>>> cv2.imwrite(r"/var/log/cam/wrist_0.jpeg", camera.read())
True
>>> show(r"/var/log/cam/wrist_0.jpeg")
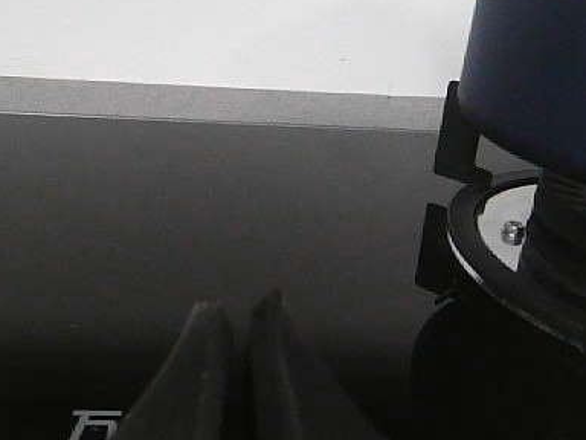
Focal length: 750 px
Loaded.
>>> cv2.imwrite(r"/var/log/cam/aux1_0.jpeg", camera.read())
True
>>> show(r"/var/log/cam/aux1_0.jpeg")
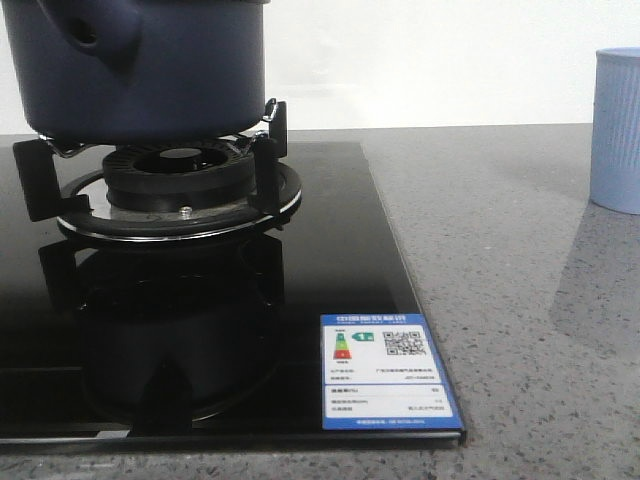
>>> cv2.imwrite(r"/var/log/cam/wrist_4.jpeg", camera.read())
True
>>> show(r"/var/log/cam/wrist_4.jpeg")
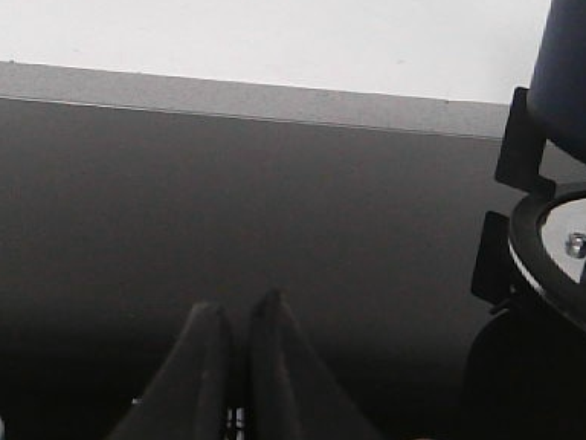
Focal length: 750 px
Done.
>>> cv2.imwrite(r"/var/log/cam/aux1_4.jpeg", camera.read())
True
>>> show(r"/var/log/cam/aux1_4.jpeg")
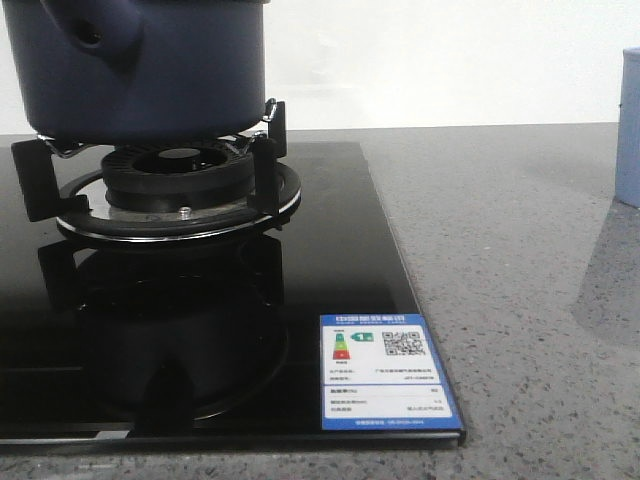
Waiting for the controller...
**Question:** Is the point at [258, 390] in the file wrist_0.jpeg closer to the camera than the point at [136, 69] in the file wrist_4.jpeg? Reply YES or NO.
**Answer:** YES.

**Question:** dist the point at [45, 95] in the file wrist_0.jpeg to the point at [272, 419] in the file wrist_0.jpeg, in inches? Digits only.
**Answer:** 18

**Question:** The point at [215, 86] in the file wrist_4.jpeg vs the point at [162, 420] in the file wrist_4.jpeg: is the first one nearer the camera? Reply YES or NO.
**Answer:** NO.

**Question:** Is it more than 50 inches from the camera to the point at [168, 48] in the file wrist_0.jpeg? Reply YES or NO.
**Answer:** NO.

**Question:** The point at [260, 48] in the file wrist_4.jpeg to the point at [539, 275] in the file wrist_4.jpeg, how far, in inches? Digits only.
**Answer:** 12

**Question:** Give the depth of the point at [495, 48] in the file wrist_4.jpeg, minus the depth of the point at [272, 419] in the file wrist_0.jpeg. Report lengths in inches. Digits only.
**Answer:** 18

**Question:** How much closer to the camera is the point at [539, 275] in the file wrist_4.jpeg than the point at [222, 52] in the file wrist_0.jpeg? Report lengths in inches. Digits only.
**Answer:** 9

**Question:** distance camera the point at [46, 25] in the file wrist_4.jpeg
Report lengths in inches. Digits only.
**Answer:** 20

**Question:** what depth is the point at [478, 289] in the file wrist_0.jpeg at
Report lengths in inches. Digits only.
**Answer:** 13

